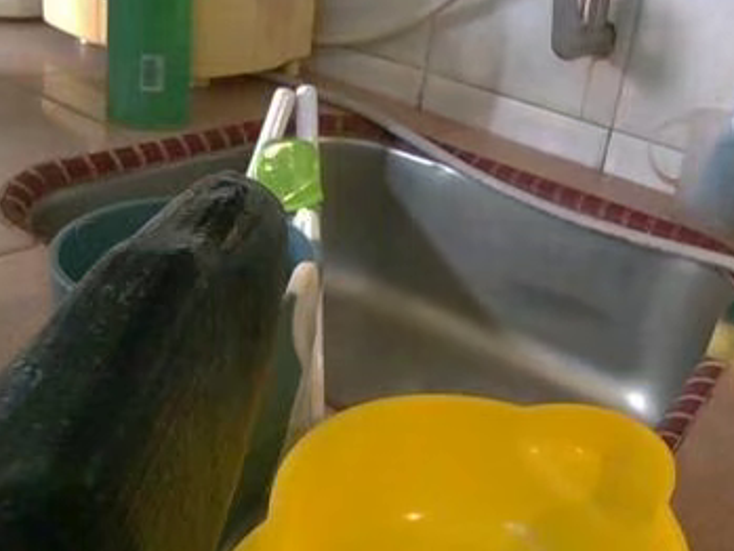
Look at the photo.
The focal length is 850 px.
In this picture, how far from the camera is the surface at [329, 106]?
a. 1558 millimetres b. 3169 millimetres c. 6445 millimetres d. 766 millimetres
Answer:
d
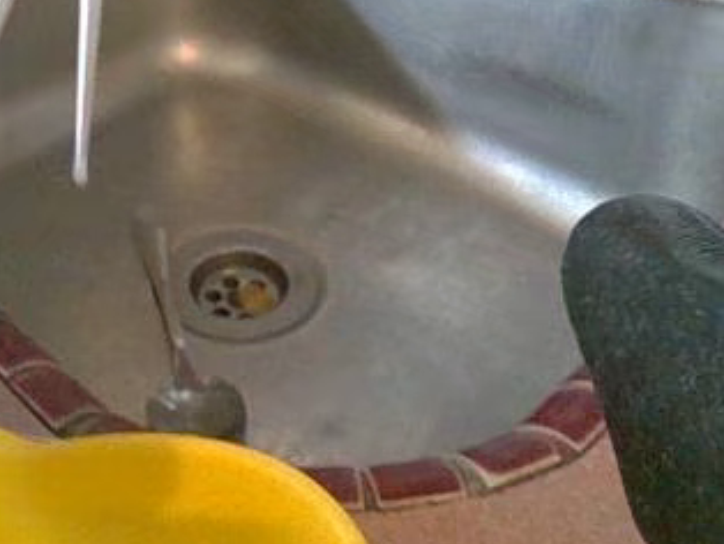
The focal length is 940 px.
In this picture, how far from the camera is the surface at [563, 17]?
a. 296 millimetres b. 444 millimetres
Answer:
b
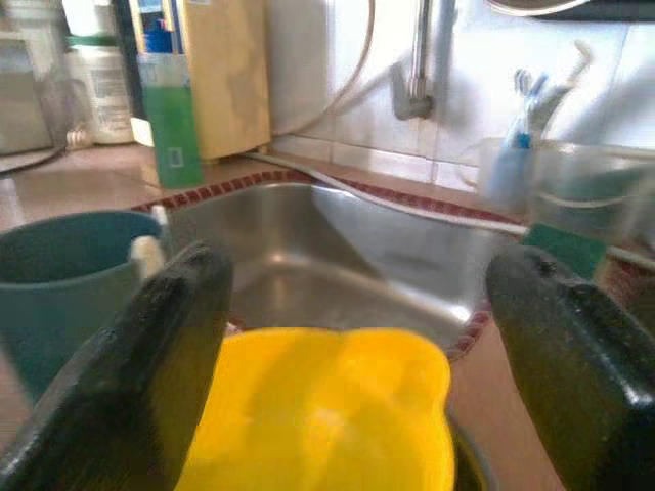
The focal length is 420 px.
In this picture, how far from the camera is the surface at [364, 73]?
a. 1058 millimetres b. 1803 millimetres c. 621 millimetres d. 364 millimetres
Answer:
c
